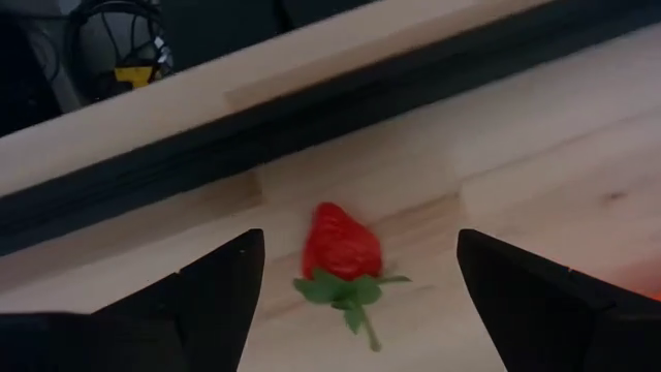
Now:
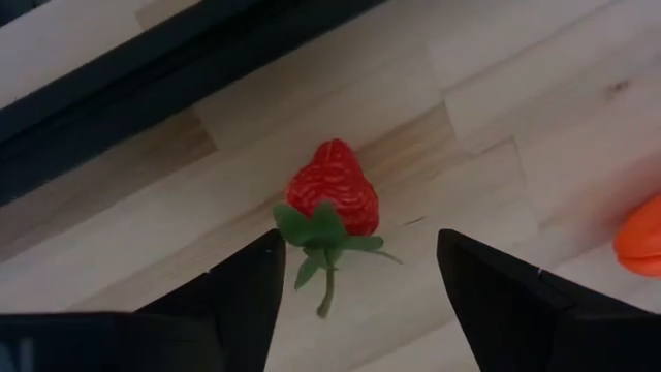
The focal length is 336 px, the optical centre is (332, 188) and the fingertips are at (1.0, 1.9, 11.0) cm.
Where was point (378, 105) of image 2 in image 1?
[403, 187]
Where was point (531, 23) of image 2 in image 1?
[538, 135]
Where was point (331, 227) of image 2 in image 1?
[335, 282]
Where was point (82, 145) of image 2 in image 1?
[163, 189]
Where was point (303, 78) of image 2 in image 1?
[344, 158]
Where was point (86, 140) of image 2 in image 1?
[168, 186]
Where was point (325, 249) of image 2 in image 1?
[351, 299]
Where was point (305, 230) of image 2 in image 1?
[320, 290]
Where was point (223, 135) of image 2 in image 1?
[273, 193]
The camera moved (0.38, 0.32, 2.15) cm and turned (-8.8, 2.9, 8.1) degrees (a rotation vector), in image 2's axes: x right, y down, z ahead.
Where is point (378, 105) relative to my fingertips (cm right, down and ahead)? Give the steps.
Same point in image 1: (403, 187)
Lens distortion: small
With the camera's turn undone = (403, 187) rotated by (8.8, -2.9, -8.1) degrees = (382, 126)
Parallax in y = 126 - 105 = 21 px
Pixels from centre = 126 - 188 = -62 px
Depth = (focal length · move down - pixels from centre · move ahead) / parallax = (336 · 0.32 - (-62) · 2.15) / 21 = (107.52 - (-133.3)) / 21 = 240.82 / 21 = 11.5 cm
Right of the camera = (x - centre x) · depth / focal length = (378 - 332) · 11.5 / 336 = 1.6 cm
Down from the camera = (y - centre y) · depth / focal length = (105 - 188) · 11.5 / 336 = -2.8 cm
Offset = (right, down, depth) - fingertips = (1.6, -2.8, 11.5) - (1.0, 1.9, 11.0) = (0.6, -4.7, 0.5) cm
Between the fingers? no
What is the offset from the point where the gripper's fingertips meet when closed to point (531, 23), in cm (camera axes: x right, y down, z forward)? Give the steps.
Same point in image 1: (538, 135)
Lens distortion: small
With the camera's turn undone = (538, 135) rotated by (8.8, -2.9, -8.1) degrees = (510, 55)
Parallax in y = 55 - 23 = 32 px
Pixels from centre = 55 - 188 = -133 px
Depth = (focal length · move down - pixels from centre · move ahead) / parallax = (336 · 0.32 - (-133) · 2.15) / 32 = (107.52 - (-285.95)) / 32 = 393.47 / 32 = 12.3 cm
Right of the camera ≈ 7.4 cm
Down from the camera ≈ -6.2 cm
Offset = (right, down, depth) - fingertips = (7.4, -6.2, 12.3) - (1.0, 1.9, 11.0) = (6.4, -8.1, 1.3) cm
Between the fingers? no
